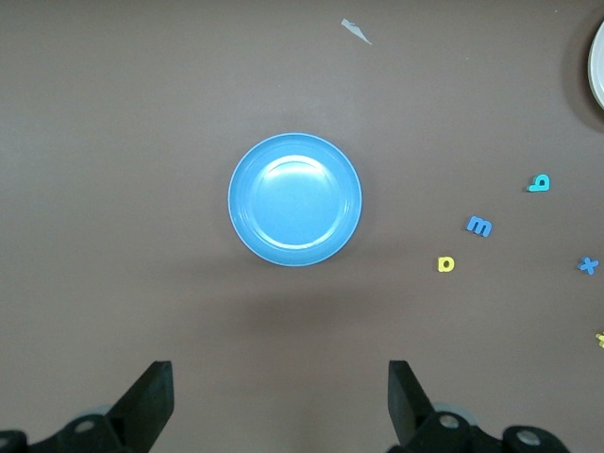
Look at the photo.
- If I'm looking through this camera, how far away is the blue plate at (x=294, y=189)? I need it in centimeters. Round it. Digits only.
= 56
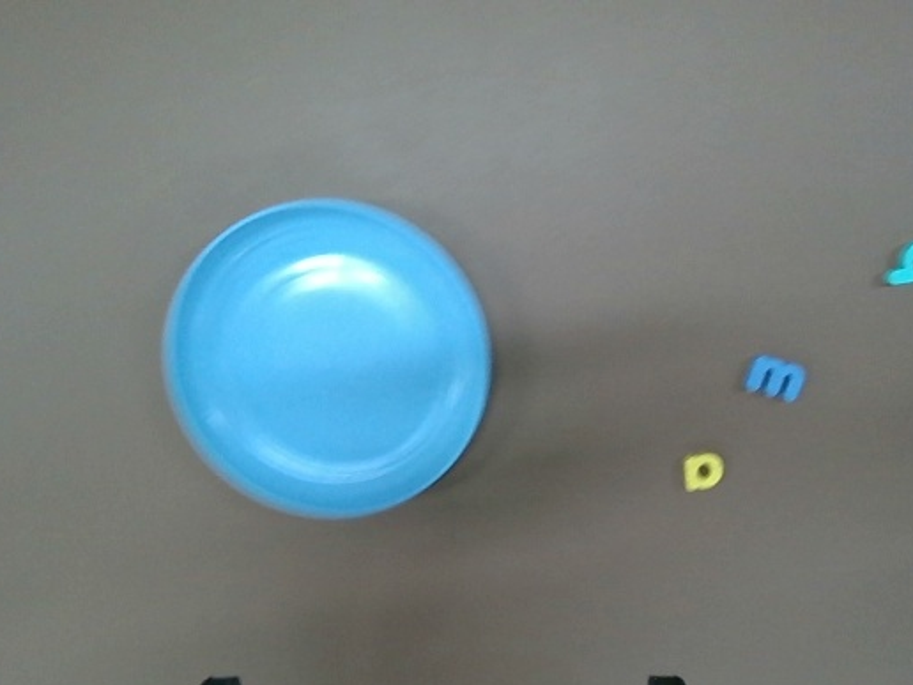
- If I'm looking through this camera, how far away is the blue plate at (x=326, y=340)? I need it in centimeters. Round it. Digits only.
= 44
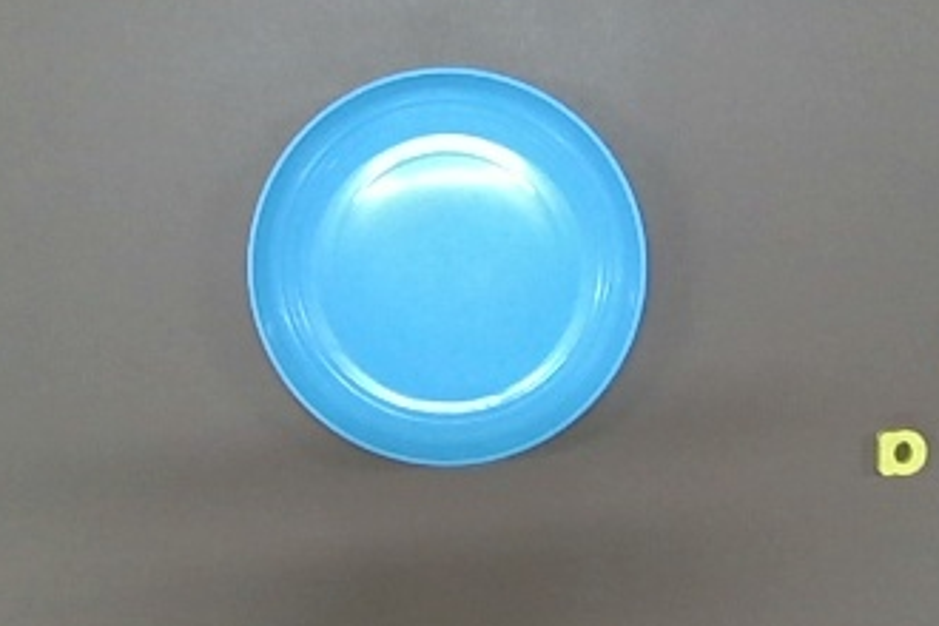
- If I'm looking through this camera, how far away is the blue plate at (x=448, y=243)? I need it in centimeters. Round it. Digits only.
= 56
